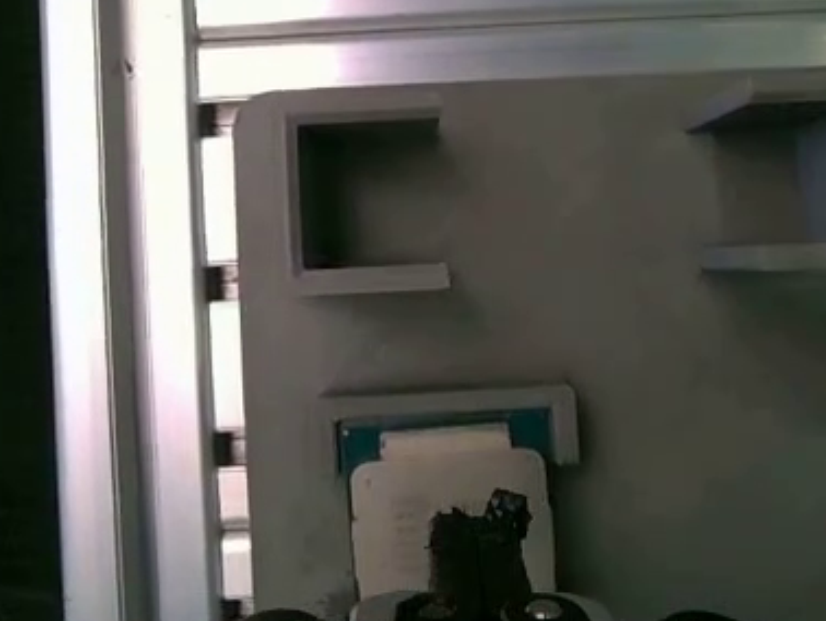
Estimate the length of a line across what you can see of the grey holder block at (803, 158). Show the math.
Actual size ≈ 3.7 cm
Endpoints: (797, 77), (812, 267)
Size in the image = √((812 − 797)² + (267 − 77)²) = 191 px
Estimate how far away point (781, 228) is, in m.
0.206
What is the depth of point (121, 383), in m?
0.209
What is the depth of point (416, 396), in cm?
19.2
